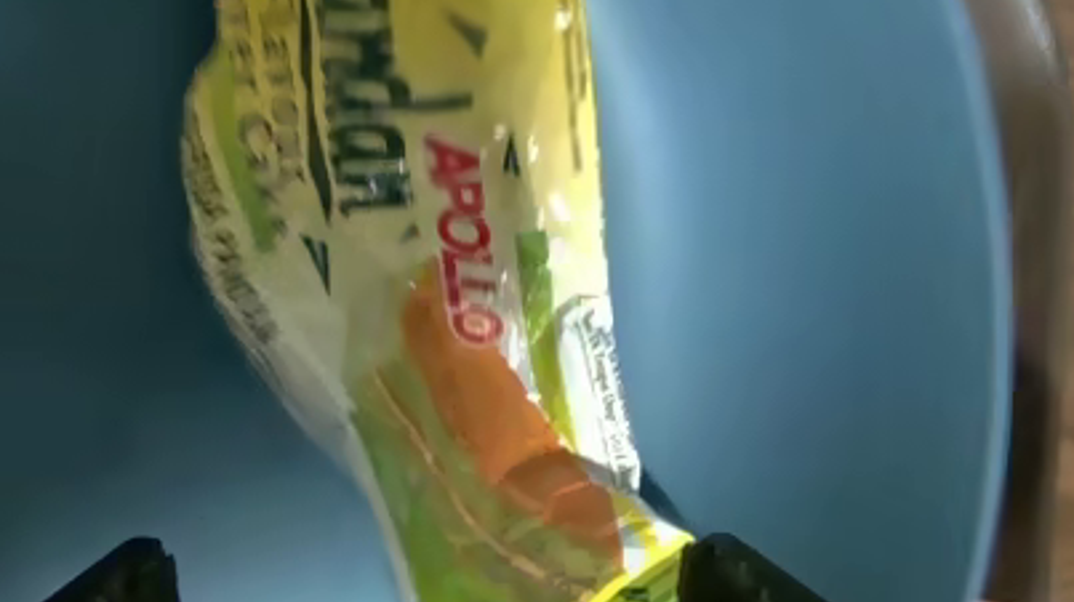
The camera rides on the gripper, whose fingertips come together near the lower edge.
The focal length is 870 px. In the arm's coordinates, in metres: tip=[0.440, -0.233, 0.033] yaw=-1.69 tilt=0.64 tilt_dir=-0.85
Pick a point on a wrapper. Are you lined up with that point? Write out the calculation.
Wrapper: pixel (390, 105)
Spot straight below the gripper: (403, 576)
Gap right in the image ≈ -0.003 m
Gap up in the image ≈ 0.052 m
Image right, in the arm's axes = (cos(yaw), sin(yaw)) = (cos(-1.69), sin(-1.69)) = (-0.119, -0.993)
Image up, in the arm's axes = (-sin(yaw), cos(yaw)) = (0.993, -0.119)
Move = gap right * image right + gap up * image up = -0.003 * (-0.119, -0.993) + 0.052 * (0.993, -0.119) = (0.052, -0.003) m
Goal = tip + move = (0.440, -0.233) + (0.052, -0.003) = (0.492, -0.236) m
Distance to move = sqrt(0.052^2 + (-0.003)^2) = 0.052 m
Lined up (within 0.02 m)? 0.052 >= 0.02, so no
